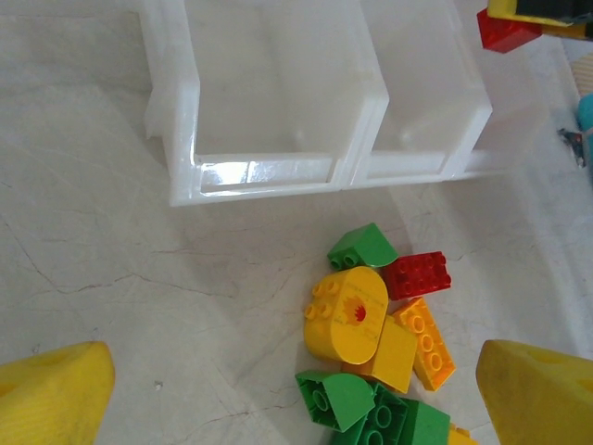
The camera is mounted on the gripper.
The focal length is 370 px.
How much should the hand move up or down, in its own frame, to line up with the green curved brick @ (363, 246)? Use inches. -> Down by 2.0 inches
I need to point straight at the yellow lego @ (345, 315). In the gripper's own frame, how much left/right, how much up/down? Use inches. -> Right by 1.3 inches, then down by 3.1 inches
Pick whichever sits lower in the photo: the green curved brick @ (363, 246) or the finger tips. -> The finger tips
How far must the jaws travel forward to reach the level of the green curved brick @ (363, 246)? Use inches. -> About 5.9 inches
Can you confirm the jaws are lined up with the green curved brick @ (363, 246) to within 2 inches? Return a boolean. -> False
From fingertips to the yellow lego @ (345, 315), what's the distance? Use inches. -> About 5.5 inches
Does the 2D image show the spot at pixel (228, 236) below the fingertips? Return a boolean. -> False
